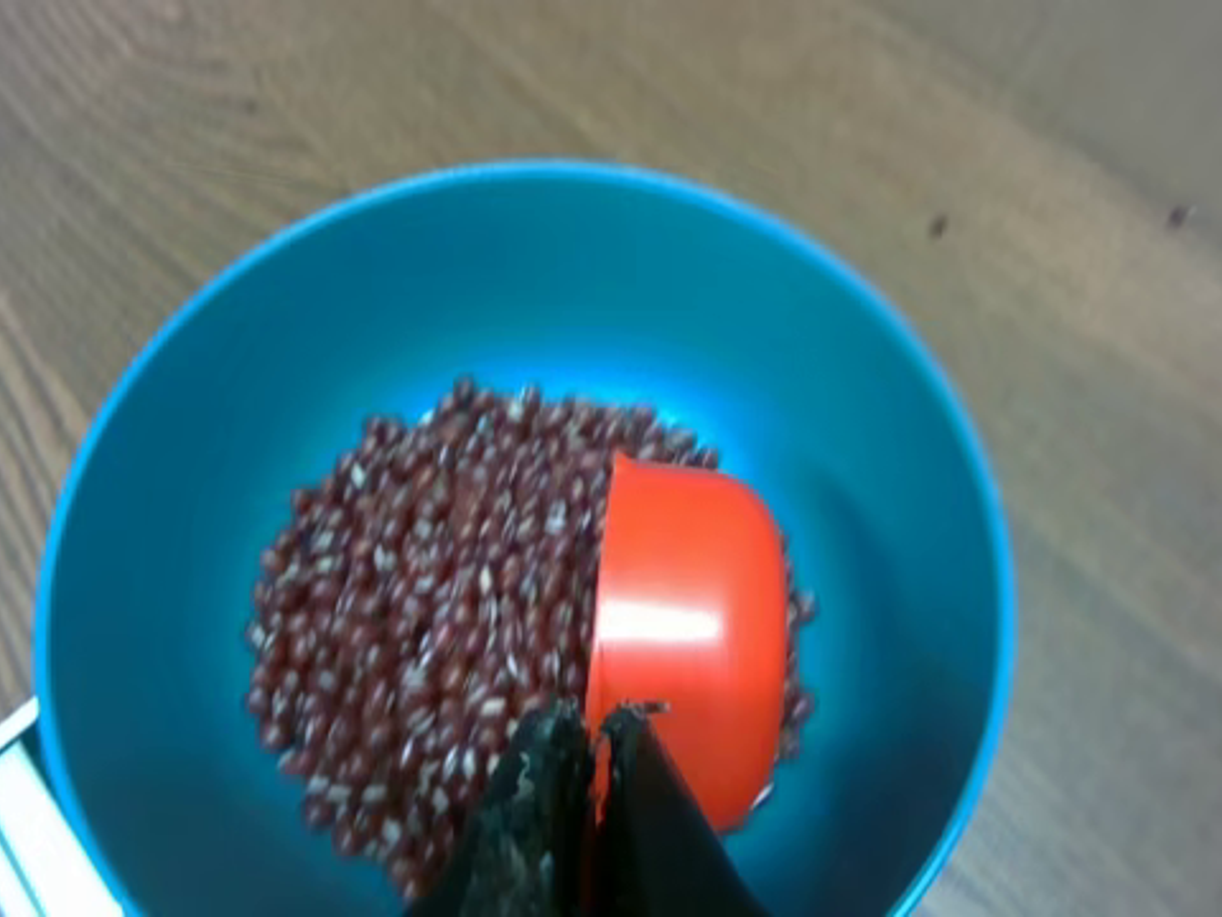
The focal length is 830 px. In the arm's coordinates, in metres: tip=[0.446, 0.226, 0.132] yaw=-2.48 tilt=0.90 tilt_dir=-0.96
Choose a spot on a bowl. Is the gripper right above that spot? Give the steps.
Bowl: pixel (584, 278)
Where the gripper would land: (576, 821)
Error right in the image ≈ -0.002 m
Error up in the image ≈ 0.117 m
Image right, in the arm's axes = (cos(yaw), sin(yaw)) = (cos(-2.48), sin(-2.48)) = (-0.789, -0.614)
Image up, in the arm's axes = (-sin(yaw), cos(yaw)) = (0.614, -0.789)
Move = error right × image right + error up × image up = -0.002 × (-0.789, -0.614) + 0.117 × (0.614, -0.789) = (0.073, -0.091) m
New position = tip + move = (0.446, 0.226) + (0.073, -0.091) = (0.519, 0.135) m
Length of the move = √(0.073² + (-0.091)²) = 0.117 m
Lined up (within 0.02 m)? 0.117 ≥ 0.02, so no
